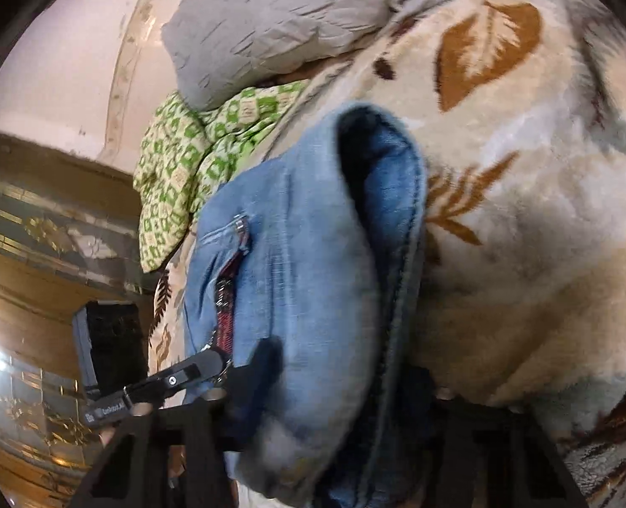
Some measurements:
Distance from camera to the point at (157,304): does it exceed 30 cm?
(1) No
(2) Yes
2

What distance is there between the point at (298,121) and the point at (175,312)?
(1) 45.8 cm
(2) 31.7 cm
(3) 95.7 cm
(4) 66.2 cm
1

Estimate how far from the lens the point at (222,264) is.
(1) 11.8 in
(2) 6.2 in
2

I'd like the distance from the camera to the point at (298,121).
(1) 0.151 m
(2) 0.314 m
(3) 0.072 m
2

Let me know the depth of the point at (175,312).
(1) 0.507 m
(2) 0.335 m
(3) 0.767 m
1

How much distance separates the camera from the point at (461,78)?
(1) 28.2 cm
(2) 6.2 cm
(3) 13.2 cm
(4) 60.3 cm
3

